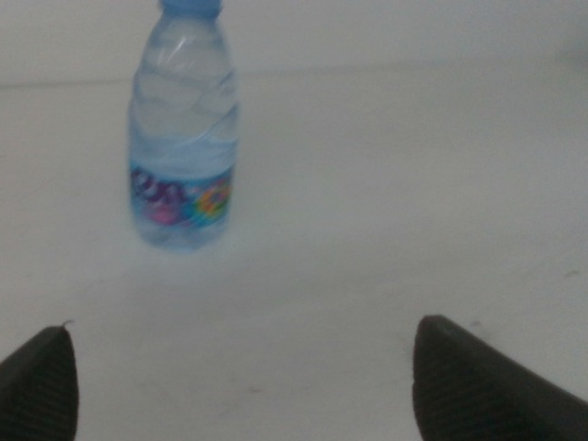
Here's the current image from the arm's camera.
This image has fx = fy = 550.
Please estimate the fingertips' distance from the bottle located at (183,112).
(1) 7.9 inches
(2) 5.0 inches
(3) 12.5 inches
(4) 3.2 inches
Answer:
1
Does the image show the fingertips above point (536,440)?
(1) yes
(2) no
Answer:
1
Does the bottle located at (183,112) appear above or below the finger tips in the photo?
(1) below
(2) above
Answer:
2
